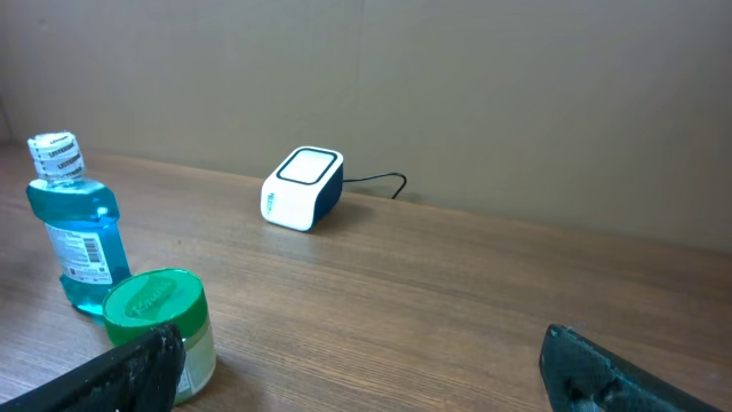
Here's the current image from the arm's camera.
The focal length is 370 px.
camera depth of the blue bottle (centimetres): 30.4
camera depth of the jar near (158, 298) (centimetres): 26.4
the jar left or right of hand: left
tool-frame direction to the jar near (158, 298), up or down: down
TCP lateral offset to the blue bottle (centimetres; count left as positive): +24.2
